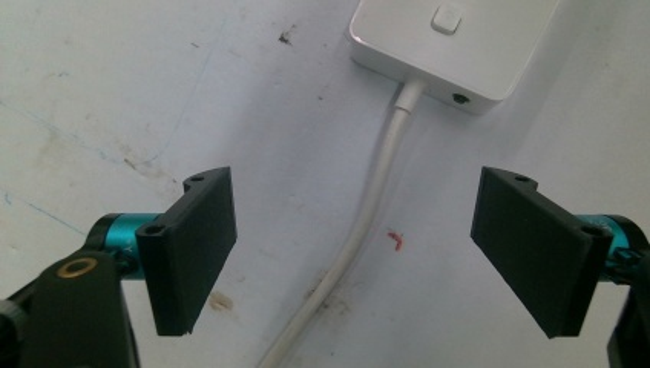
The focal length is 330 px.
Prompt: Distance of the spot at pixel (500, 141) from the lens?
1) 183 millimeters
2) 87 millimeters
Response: 1

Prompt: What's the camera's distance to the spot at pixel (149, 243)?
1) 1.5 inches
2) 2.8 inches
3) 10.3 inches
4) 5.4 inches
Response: 2

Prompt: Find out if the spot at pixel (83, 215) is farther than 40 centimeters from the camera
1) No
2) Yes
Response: 1

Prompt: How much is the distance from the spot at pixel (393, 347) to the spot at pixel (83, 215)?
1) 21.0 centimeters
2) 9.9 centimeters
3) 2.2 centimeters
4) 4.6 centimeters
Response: 1

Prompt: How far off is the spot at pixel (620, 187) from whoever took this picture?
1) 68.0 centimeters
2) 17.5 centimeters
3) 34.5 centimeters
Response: 2

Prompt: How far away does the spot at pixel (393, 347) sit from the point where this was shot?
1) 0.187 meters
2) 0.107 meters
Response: 1

